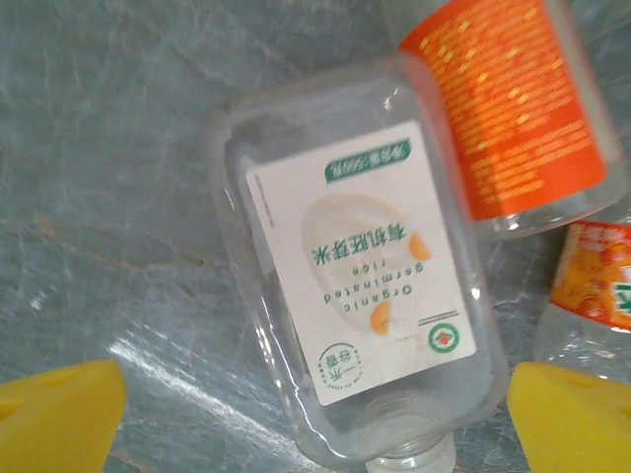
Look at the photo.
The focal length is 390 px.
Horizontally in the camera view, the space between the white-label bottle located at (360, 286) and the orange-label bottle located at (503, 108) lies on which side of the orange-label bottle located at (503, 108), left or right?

left

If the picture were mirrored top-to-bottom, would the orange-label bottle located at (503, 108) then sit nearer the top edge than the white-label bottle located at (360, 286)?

no

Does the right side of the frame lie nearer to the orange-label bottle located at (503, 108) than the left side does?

yes

